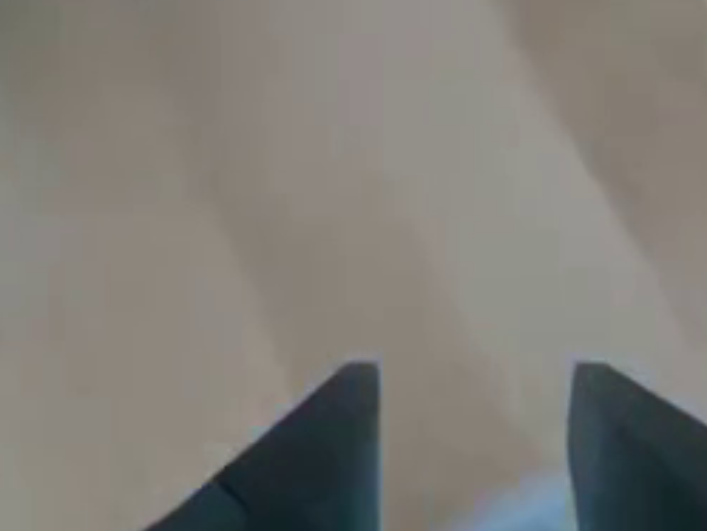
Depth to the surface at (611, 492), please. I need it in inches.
Estimated at 4 in.
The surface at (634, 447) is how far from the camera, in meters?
Around 0.08 m.
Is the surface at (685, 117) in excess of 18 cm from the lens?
yep
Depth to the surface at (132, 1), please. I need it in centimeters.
Approximately 27 cm.
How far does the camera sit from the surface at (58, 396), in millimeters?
Looks like 243 mm.
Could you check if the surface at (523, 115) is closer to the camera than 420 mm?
yep
